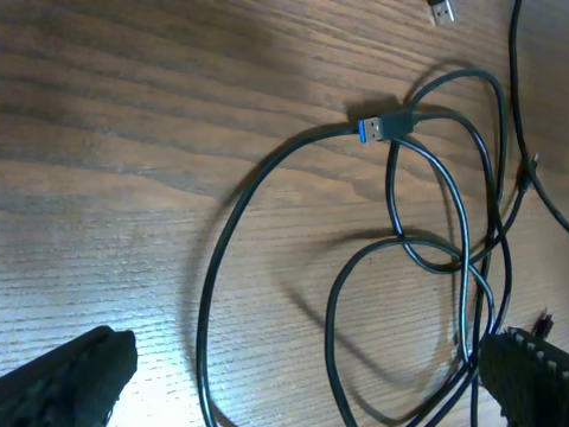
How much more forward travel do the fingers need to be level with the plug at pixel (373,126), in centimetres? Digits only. 15.0
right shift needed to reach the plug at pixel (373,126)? yep
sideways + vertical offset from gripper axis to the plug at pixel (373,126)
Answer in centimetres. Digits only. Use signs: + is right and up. (3.7, 2.0)
